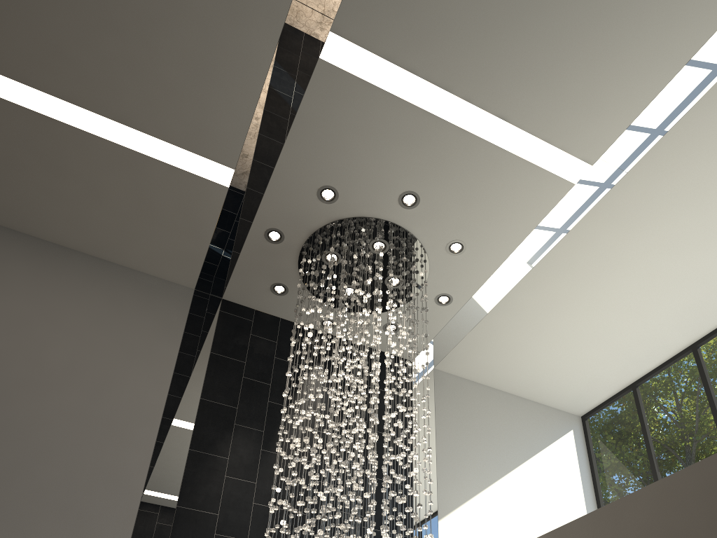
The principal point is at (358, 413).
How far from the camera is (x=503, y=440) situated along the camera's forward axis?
7297mm

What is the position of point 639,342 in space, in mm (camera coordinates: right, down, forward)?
(3166, -802, 6799)

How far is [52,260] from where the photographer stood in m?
5.82

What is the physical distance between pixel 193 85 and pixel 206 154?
1.90 ft

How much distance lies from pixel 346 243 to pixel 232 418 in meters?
1.97

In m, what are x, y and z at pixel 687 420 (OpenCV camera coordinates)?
(3.60, 0.07, 6.59)

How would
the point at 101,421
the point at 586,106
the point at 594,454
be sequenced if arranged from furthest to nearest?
the point at 594,454 → the point at 101,421 → the point at 586,106

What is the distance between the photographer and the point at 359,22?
4.10m

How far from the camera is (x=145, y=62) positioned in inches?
173

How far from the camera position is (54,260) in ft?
19.1

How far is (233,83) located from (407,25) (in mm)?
1337

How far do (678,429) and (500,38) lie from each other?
4527 millimetres

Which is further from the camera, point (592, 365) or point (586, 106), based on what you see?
point (592, 365)

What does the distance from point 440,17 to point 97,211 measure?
341 cm

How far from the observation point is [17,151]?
16.6 feet

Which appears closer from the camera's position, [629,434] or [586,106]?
[586,106]

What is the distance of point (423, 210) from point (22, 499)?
13.5ft

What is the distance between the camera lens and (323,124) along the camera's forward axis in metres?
4.74

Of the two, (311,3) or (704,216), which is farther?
(704,216)

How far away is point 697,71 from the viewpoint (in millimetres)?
4273

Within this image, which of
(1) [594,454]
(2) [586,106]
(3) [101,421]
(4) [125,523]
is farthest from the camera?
(1) [594,454]

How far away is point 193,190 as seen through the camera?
5316 millimetres

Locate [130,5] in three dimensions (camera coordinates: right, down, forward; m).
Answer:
(-1.54, -2.76, 4.08)
